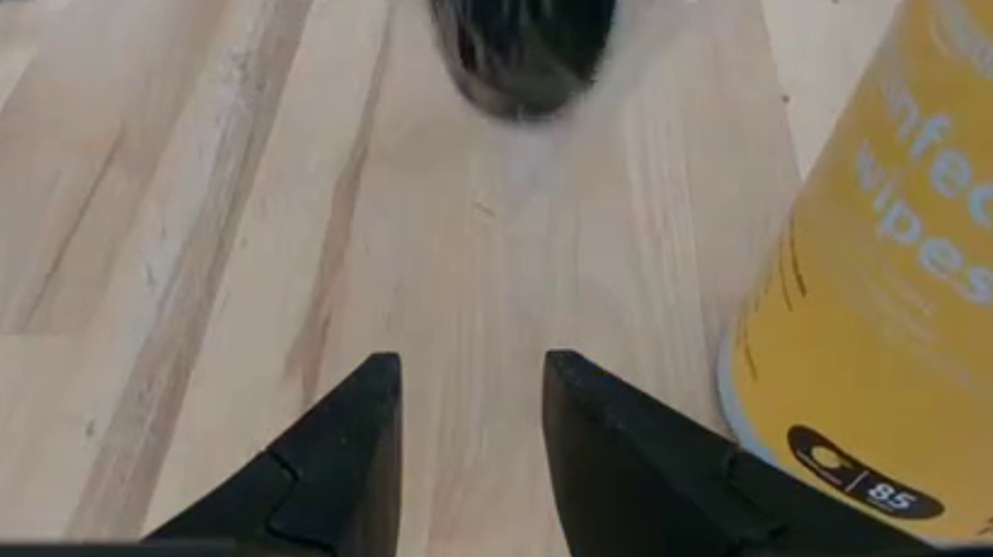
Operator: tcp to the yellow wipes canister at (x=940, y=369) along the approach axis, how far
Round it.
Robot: Approx. 0.06 m.
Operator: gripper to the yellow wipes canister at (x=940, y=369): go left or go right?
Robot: I'd say right.
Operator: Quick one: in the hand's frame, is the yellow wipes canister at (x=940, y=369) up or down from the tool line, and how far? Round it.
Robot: It's 0.03 m down.
